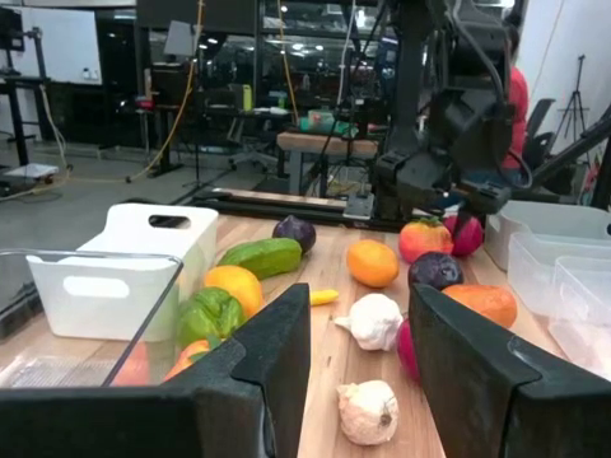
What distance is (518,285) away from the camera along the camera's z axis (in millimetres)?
533

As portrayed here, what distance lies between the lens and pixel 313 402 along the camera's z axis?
1.107ft

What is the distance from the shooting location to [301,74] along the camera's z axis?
3.960 meters

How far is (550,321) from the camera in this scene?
0.472 metres

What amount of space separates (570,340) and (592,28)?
4193mm

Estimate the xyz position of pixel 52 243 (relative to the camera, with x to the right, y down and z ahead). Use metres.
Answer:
(-1.704, 0.100, 2.833)

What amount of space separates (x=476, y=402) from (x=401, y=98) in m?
0.674

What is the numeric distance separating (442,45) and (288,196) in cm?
54.6

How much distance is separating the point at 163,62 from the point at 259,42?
3.059 ft

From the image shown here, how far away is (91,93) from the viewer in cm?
444.3

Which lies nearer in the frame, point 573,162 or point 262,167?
point 573,162

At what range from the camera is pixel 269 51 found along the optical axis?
397.3 centimetres

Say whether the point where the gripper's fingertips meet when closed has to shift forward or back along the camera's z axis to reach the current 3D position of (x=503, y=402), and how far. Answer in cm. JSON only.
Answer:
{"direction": "back", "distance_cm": 4.9}

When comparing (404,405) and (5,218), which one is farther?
(5,218)

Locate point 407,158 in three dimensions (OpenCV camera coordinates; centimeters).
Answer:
(14.6, -10.0, 58.1)

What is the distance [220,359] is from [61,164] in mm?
5364

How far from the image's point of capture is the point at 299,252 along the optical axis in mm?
578

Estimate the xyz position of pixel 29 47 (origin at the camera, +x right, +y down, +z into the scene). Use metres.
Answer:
(-2.532, -1.668, 3.881)

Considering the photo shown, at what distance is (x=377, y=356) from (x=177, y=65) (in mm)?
4157

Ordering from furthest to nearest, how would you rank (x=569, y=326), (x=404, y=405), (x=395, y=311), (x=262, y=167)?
(x=262, y=167) > (x=569, y=326) > (x=395, y=311) > (x=404, y=405)

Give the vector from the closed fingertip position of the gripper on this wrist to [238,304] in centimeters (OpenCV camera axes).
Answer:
(-7.5, 4.8, 26.8)

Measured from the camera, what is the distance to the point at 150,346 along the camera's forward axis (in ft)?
0.949

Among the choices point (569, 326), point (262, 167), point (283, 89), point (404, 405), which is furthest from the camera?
point (262, 167)

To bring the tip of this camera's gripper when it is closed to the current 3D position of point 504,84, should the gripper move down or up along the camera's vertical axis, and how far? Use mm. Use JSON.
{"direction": "up", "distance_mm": 179}

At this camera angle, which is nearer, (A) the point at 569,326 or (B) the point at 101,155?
(A) the point at 569,326

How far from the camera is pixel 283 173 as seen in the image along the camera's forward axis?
3929mm

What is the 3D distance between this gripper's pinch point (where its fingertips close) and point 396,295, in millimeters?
429
